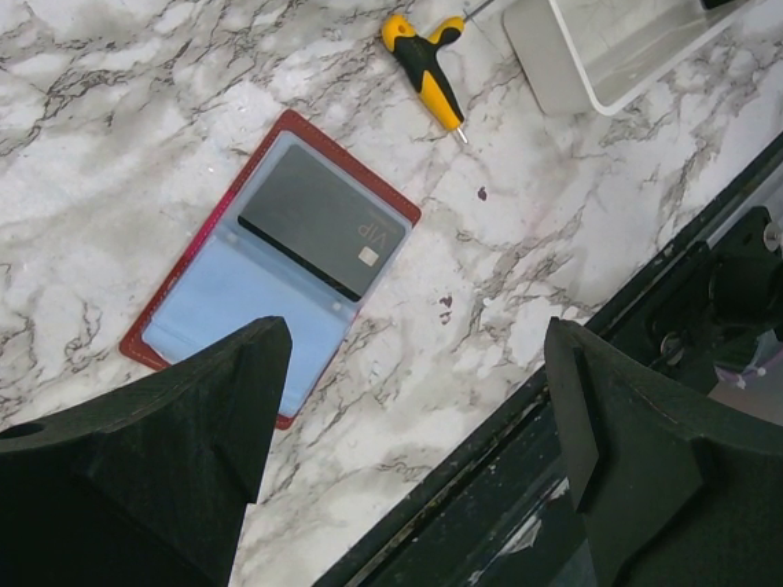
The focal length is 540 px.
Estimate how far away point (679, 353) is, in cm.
48.5
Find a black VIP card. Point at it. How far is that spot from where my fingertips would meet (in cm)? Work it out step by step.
Where the fingertips would meet: pixel (415, 332), depth ≈ 14.9 cm
Black VIP card: pixel (308, 212), depth ≈ 30.4 cm
Ahead = object depth - fingertip depth = 30.4 - 14.9 = 15.5 cm
Right of the fingertips ≈ -6.8 cm
Down from the fingertips ≈ -4.8 cm
Distance = √(ahead² + right² + down²) = √(15.5² + (-6.8)² + (-4.8)²) = 17.6 cm
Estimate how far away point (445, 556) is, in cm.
38.4
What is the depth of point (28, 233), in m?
0.253
